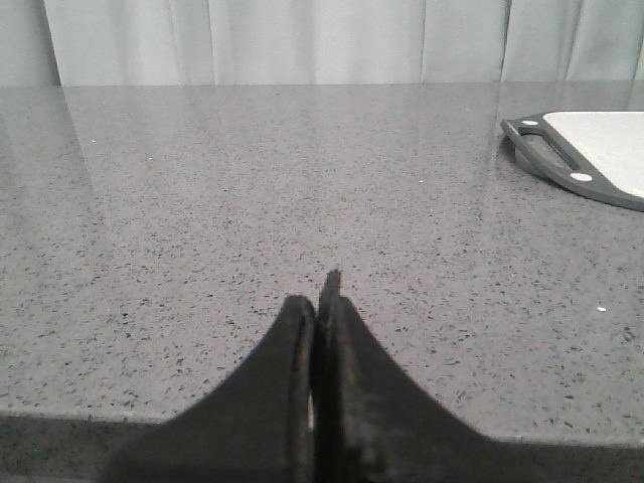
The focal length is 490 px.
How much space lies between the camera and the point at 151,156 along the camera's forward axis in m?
0.48

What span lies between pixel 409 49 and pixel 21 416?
673 millimetres

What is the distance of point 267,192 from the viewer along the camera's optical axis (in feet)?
1.29

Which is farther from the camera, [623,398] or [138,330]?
[138,330]

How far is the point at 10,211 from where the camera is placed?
1.232 feet

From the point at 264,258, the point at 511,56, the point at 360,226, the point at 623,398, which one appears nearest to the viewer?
the point at 623,398

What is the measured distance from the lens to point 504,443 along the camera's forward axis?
176 mm

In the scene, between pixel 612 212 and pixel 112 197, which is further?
pixel 112 197

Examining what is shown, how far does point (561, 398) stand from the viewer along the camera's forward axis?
195 millimetres

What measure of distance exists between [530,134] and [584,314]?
0.30 m

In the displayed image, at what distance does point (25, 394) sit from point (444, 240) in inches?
9.21

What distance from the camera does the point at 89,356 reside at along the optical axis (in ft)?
0.74

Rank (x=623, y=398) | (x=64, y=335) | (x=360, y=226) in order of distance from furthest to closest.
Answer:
1. (x=360, y=226)
2. (x=64, y=335)
3. (x=623, y=398)

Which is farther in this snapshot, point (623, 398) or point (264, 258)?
point (264, 258)

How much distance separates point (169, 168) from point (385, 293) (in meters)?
0.27

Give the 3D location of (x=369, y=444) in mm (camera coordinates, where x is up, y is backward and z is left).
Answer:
(-29, -63, -6)

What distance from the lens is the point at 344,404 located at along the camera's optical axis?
0.07 m

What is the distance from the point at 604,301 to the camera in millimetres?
250

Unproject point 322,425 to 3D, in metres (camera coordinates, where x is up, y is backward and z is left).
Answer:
(-0.041, -0.098, 0.000)

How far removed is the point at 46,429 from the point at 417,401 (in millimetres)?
183

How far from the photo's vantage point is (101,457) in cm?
20.0

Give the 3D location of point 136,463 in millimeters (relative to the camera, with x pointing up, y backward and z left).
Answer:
(-27, -54, 20)

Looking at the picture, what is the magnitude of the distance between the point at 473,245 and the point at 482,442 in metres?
0.25
